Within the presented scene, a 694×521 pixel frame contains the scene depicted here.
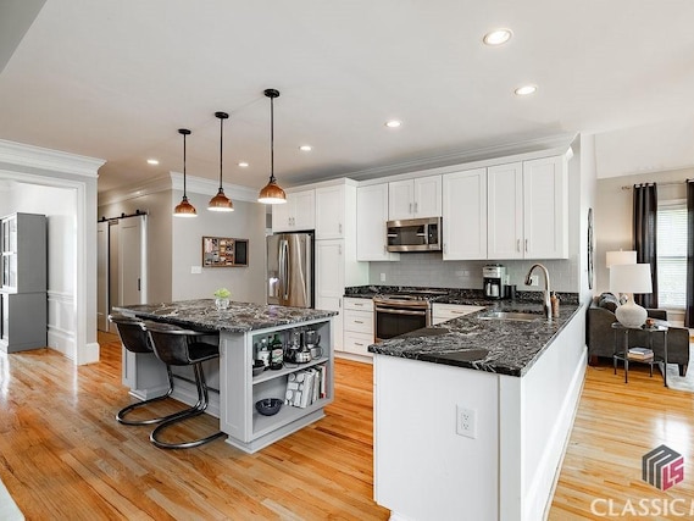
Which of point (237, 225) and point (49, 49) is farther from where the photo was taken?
point (237, 225)

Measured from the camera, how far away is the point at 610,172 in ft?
21.9

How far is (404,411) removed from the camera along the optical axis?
5.66 ft

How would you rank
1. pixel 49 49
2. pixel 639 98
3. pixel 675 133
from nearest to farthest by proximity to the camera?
pixel 49 49, pixel 639 98, pixel 675 133

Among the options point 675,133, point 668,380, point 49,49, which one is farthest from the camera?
point 675,133

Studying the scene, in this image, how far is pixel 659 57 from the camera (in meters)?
2.38

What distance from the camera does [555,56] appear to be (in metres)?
2.37

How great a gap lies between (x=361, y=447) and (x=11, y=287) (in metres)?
6.09

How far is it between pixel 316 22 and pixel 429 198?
286 cm

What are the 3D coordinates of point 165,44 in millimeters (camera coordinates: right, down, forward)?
(-1060, -1261, 2226)

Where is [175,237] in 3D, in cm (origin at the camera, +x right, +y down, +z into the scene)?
(-254, -34, 563)

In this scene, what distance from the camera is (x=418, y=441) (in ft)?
5.52

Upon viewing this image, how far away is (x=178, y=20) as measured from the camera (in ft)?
6.60

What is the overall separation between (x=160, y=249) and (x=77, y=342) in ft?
5.54

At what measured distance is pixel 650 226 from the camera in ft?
21.3

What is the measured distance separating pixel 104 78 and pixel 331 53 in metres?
1.61

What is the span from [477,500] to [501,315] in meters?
1.83

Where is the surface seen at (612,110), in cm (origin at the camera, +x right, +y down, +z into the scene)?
(228, -128, 321)

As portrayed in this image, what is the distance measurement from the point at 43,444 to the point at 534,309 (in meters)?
4.10

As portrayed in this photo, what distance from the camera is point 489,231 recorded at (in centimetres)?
420

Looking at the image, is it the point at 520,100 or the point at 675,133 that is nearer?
the point at 520,100

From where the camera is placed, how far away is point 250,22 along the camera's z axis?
6.67 feet

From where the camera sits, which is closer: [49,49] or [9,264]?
[49,49]
